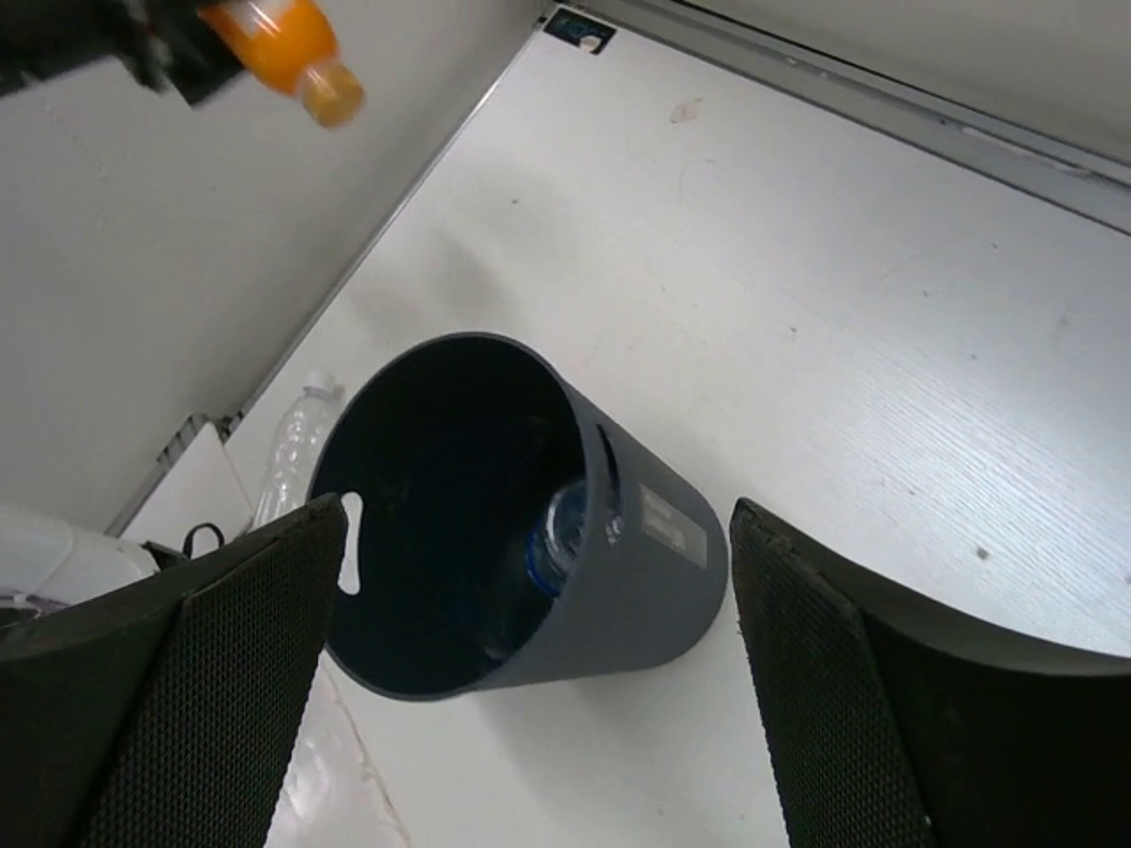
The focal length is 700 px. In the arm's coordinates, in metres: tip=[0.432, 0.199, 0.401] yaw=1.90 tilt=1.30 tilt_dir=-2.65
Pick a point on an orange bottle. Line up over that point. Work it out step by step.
Orange bottle: pixel (285, 43)
Spot straight below the gripper: (845, 643)
Gap right in the image ≈ -0.246 m
Gap up in the image ≈ 0.361 m
Image right, in the arm's axes = (cos(yaw), sin(yaw)) = (cos(1.90), sin(1.90)) = (-0.323, 0.946)
Image up, in the arm's axes = (-sin(yaw), cos(yaw)) = (-0.946, -0.323)
Move = gap right * image right + gap up * image up = -0.246 * (-0.323, 0.946) + 0.361 * (-0.946, -0.323) = (-0.262, -0.349) m
Target = tip + move = (0.432, 0.199) + (-0.262, -0.349) = (0.170, -0.150) m
Length of the move = sqrt((-0.262)^2 + (-0.349)^2) = 0.436 m
Lined up before the move (within 0.02 m)? 0.436 >= 0.02, so no
